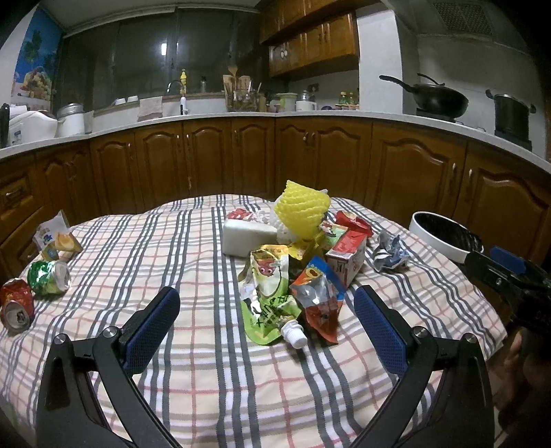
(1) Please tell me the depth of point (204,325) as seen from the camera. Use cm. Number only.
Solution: 20.7
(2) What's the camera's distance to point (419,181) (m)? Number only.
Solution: 0.657
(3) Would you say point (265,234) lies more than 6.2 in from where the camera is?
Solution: Yes.
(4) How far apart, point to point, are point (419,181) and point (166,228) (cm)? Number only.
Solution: 86.0
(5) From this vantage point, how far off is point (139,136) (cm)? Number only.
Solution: 115.3
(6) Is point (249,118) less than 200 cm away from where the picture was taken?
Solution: Yes.
